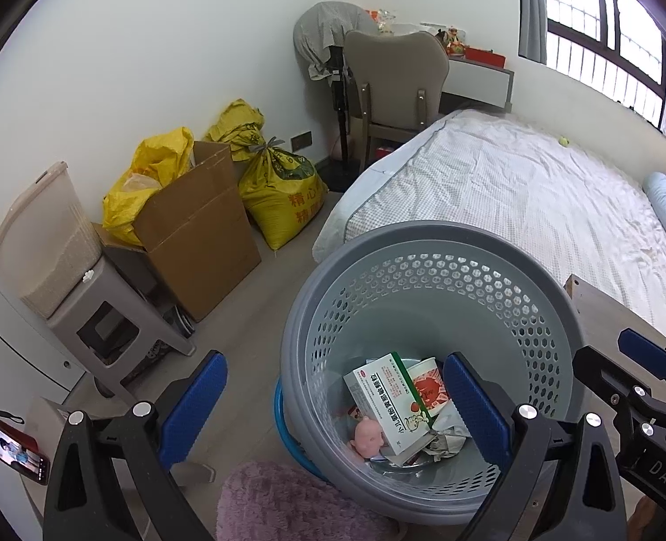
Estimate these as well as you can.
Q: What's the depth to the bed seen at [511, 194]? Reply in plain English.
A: It's 514 millimetres away.
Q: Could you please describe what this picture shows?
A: Dark gripper jaws with blue pads are positioned over a grey perforated basket holding a small carton and other discarded items, with a bed, a chair, a cardboard box and yellow bags in the background.
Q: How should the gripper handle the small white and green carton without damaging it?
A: Grip it gently by its sides
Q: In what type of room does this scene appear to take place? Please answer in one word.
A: Bedroom
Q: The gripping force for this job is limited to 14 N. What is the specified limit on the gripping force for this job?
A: 14 N
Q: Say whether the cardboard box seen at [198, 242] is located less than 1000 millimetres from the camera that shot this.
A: yes
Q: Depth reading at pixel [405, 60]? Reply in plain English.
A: Approximately 809 millimetres.
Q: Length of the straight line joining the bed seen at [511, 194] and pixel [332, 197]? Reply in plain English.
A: Best guess: 1039 millimetres.
